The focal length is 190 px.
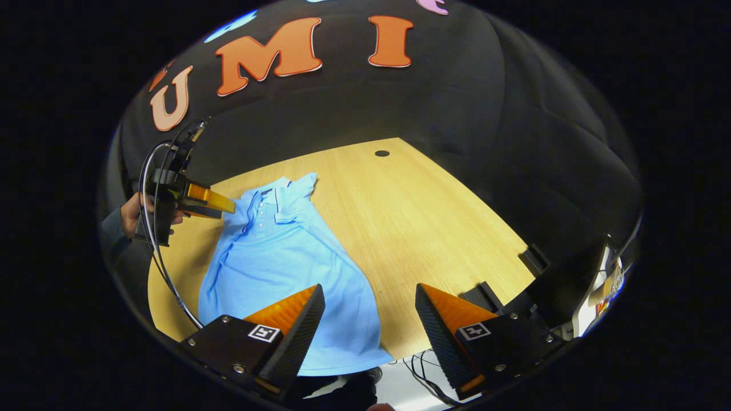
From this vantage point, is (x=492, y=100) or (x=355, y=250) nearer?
(x=355, y=250)

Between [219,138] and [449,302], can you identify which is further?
[219,138]

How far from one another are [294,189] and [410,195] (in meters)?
0.291

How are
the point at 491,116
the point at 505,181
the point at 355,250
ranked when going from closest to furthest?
1. the point at 355,250
2. the point at 491,116
3. the point at 505,181

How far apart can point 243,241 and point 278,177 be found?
0.293 metres

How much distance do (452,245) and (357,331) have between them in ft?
0.752

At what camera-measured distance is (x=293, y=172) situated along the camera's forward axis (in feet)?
1.823

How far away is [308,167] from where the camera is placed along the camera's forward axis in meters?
0.569

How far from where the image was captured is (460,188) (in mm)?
431

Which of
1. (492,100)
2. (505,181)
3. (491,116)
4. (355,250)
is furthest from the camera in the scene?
(505,181)

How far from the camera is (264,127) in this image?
1.613 feet

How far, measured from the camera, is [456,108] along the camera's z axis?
54.8cm

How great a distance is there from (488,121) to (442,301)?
714 mm

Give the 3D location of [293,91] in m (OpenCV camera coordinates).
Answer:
(-0.225, -0.420, 0.421)

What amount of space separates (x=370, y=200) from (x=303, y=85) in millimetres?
459

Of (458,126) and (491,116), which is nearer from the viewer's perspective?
(491,116)

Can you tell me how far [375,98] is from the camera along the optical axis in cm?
52.0

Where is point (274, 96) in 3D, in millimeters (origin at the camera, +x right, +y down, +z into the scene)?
(-287, -404, 413)

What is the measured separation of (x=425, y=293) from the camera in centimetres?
12.2

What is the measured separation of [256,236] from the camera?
1.105ft

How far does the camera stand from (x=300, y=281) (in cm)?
26.1

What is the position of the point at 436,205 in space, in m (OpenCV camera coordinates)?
(0.155, -0.012, 0.387)

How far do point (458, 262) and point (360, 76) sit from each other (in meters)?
0.633
